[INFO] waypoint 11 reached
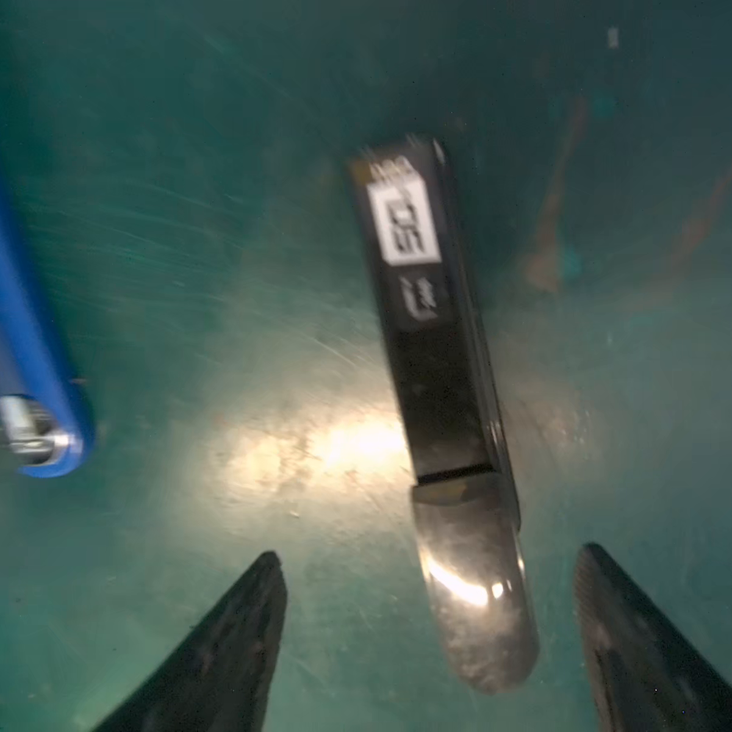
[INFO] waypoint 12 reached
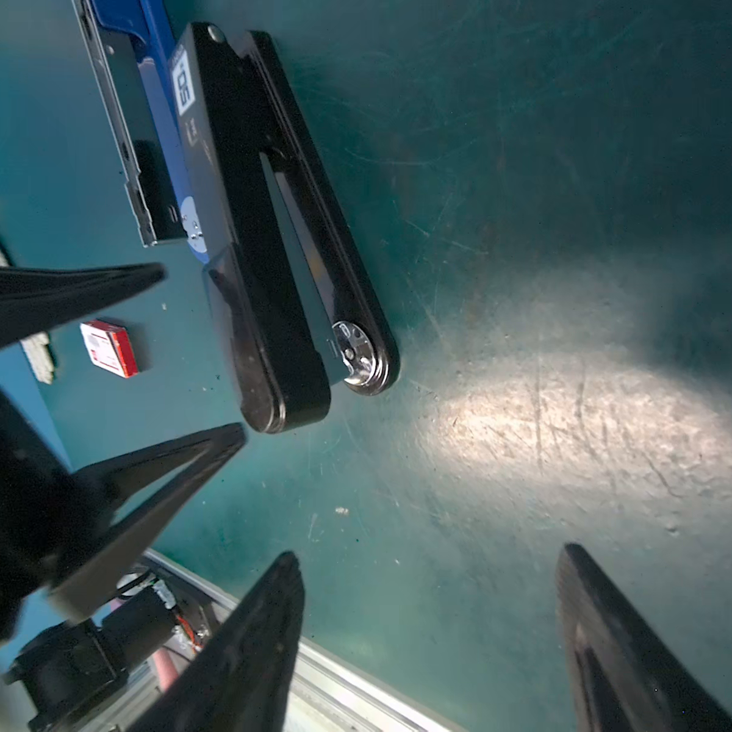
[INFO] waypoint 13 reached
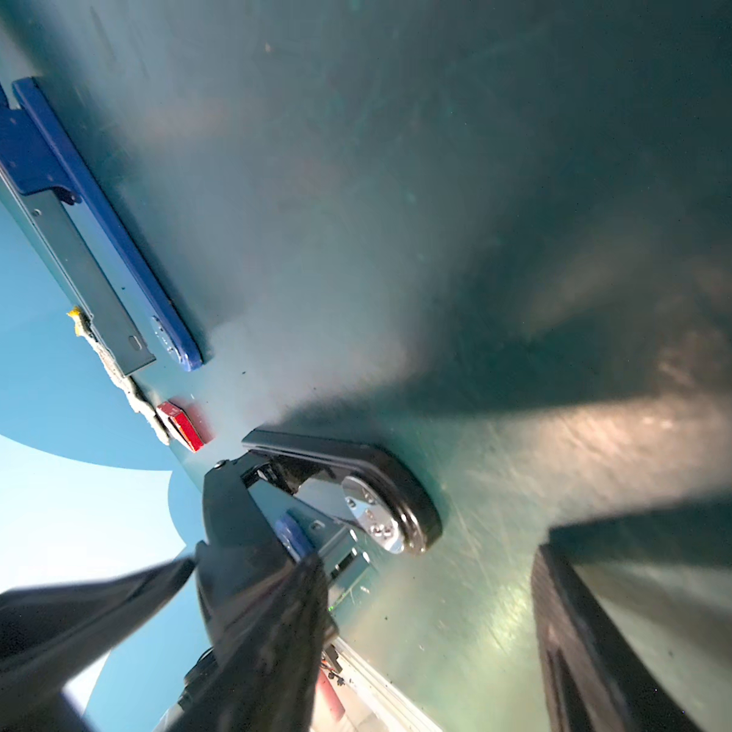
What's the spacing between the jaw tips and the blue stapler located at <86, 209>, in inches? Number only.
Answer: 9.2
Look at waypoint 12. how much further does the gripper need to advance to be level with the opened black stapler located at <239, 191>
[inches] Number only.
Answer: 3.8
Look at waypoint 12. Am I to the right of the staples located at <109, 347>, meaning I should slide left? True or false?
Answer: true
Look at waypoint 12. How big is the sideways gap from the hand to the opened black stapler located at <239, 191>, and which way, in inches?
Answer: left 2.6
